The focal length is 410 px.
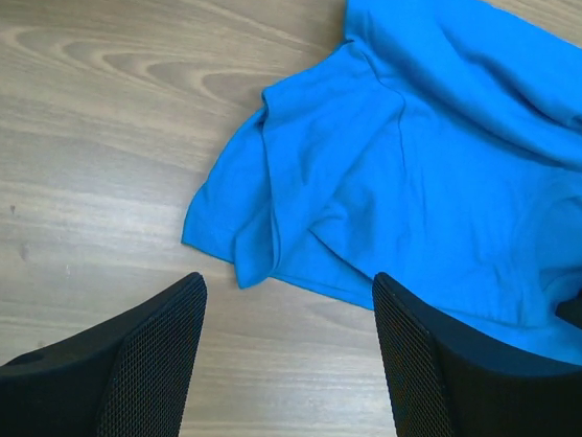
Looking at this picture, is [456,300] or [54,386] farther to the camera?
[456,300]

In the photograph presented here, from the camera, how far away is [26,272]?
0.244 m

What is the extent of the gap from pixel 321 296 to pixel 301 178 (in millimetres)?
85

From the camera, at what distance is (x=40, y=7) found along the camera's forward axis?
26.3cm

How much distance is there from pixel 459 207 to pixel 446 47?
0.126 meters

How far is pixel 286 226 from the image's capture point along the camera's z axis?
285 mm

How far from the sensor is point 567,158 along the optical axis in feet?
1.172

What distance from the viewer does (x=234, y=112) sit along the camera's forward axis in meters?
0.288

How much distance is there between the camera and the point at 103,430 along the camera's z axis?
0.074 meters

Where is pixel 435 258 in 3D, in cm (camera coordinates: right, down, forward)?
(11.3, 3.2, 31.5)

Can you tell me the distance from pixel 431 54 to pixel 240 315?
0.238m

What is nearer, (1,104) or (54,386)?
(54,386)

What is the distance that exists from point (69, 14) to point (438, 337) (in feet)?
0.969

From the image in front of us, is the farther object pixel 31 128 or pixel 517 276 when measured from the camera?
pixel 517 276

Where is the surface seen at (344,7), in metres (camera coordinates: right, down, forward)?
(0.042, -0.164, 0.321)

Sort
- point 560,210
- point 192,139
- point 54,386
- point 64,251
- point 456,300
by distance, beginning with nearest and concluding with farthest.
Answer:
point 54,386 → point 64,251 → point 192,139 → point 456,300 → point 560,210

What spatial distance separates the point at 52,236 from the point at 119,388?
0.203m

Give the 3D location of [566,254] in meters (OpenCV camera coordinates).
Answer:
(0.242, 0.032, 0.347)

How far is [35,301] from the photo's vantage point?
24.4cm

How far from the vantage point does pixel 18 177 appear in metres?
0.249

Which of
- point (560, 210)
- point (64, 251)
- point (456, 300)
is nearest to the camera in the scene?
point (64, 251)

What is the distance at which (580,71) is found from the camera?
0.358 meters

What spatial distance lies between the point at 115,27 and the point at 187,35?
0.046m
